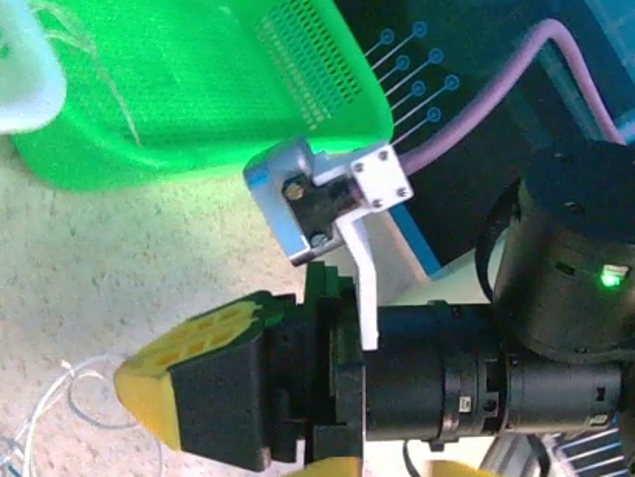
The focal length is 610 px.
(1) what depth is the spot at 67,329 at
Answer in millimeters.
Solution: about 378mm
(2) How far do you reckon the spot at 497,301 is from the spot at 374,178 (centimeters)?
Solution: about 6.9cm
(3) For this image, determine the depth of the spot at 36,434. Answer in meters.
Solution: about 0.337m
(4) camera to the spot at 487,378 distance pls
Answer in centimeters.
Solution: about 22.6cm
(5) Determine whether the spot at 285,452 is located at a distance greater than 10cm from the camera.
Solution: yes
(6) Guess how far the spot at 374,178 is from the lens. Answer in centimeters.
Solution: about 19.8cm
